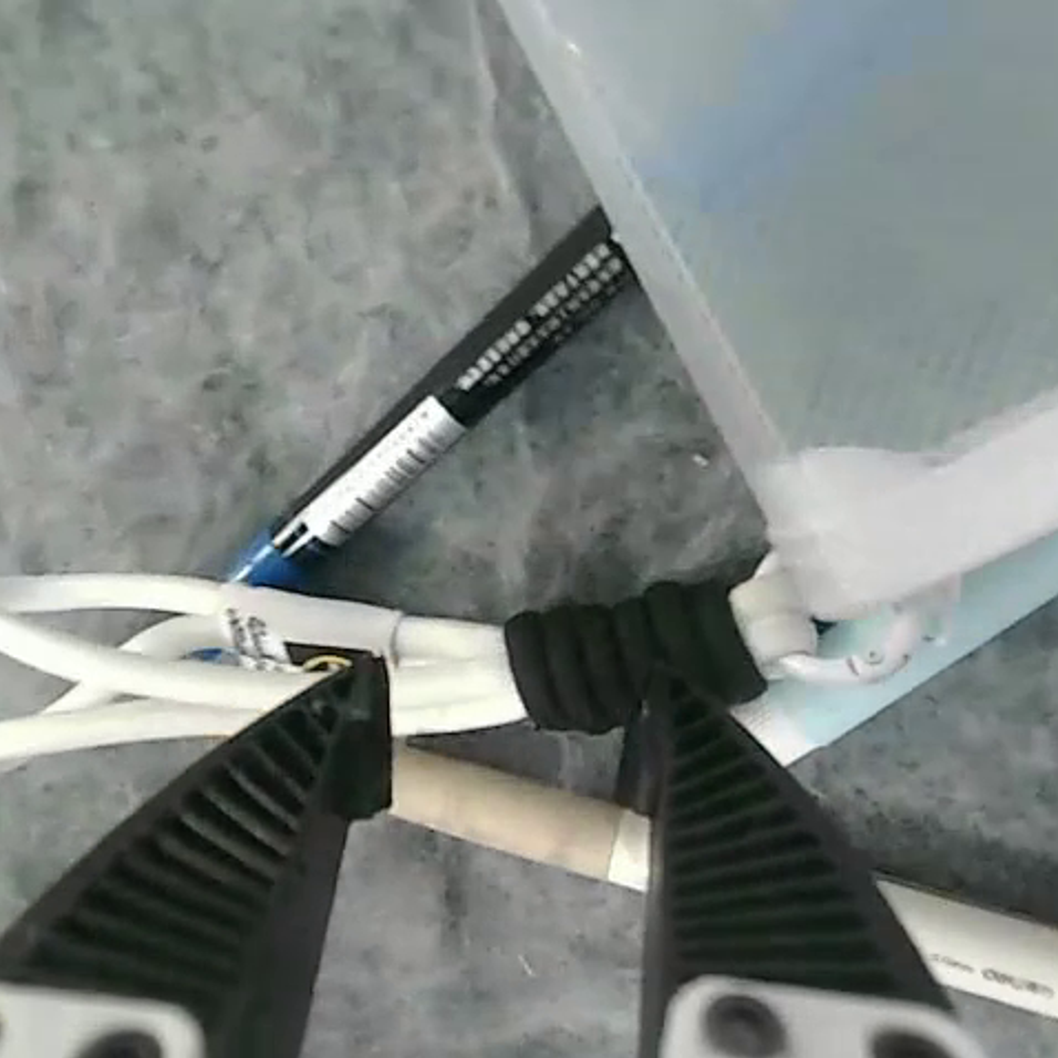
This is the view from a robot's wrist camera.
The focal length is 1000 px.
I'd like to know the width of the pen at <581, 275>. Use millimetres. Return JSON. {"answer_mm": 11}
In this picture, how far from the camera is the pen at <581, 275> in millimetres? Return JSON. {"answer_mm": 145}
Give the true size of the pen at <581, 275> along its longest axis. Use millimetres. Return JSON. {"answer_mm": 82}
